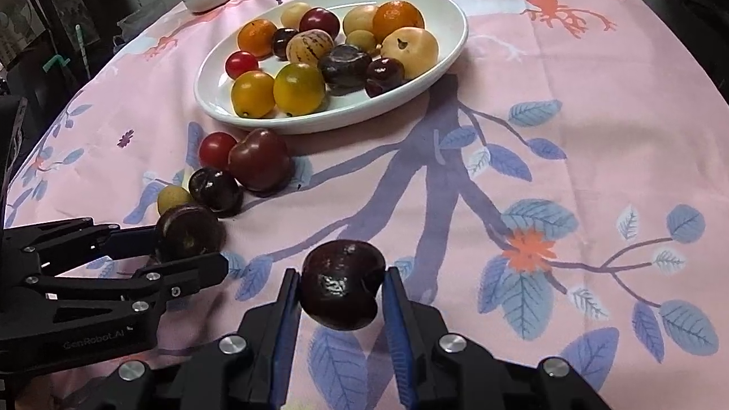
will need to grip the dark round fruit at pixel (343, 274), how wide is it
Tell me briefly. 2.6 centimetres wide.
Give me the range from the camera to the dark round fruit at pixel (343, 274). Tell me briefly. Roughly 11.3 centimetres from the viewpoint.
